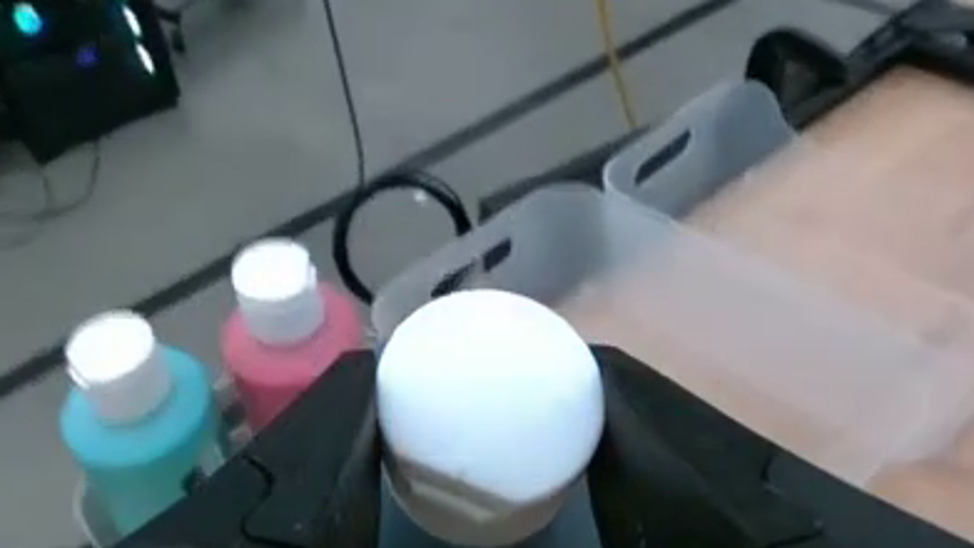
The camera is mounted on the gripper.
teleop here, will the white cap at column 118, row 362 fit between the pads at 1.2 centimetres open? no
i need the depth for the pink-red bottle at column 295, row 327
I need it in centimeters. A rough figure will do. Spell it out. twenty-seven centimetres
The blue bottle at column 138, row 417 — depth in centimeters? A rough figure will do. Spell it out. twenty-five centimetres
